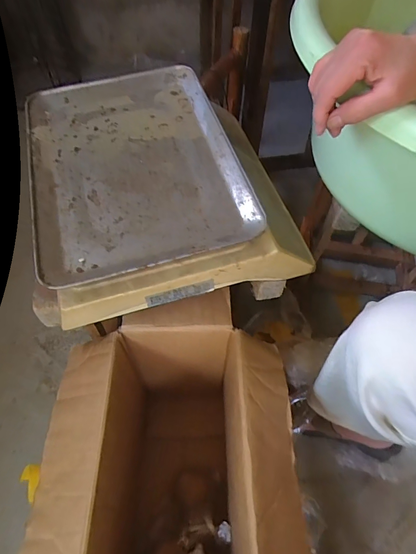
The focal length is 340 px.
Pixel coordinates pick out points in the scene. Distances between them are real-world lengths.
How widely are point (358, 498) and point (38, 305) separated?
652 millimetres

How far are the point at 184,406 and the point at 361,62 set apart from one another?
0.62m

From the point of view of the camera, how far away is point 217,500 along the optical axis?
624mm

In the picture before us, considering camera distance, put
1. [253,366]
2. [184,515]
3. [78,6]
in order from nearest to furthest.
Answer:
[253,366] < [184,515] < [78,6]

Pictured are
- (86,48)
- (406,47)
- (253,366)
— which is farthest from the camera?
(86,48)

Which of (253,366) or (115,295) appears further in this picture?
(253,366)

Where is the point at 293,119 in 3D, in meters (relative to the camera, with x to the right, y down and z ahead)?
(0.371, -0.679, 1.479)

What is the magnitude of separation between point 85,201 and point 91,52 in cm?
157.4

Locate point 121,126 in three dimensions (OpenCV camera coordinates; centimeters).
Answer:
(-11.8, -20.5, 46.6)

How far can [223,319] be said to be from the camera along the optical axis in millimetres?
482

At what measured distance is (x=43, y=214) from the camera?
372mm

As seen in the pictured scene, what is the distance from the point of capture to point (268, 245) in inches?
15.26

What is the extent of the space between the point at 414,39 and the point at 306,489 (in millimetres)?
693

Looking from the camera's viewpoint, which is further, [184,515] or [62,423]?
[184,515]

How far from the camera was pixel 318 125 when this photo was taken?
32.4cm

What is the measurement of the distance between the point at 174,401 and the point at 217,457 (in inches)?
5.32

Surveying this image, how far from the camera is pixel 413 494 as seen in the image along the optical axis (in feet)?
2.09

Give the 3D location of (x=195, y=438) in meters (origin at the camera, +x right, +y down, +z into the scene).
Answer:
(-0.025, 0.318, 0.672)

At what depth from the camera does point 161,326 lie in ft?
1.55

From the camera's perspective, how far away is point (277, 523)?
0.37m

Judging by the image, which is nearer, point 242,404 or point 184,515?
point 242,404

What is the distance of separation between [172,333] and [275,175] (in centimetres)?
77.1

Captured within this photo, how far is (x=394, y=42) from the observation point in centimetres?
27.8
